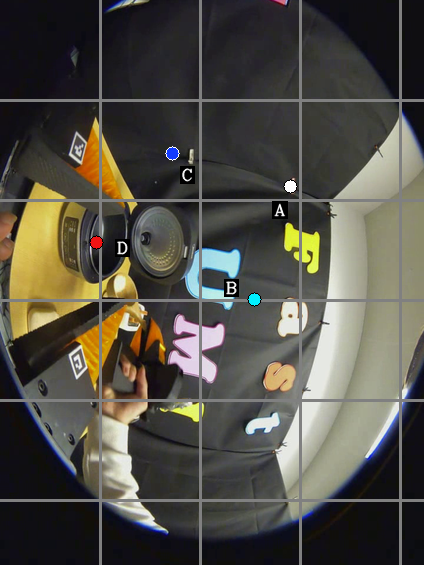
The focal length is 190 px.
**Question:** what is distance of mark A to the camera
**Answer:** Close to 1084 millimeters.

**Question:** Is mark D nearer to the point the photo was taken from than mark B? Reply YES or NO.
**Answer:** YES

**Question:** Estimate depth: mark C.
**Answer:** Its depth is about 930 millimeters.

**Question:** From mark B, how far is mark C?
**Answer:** It's about 1028 millimeters.

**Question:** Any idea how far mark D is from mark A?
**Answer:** Straight line: 1304 millimeters.

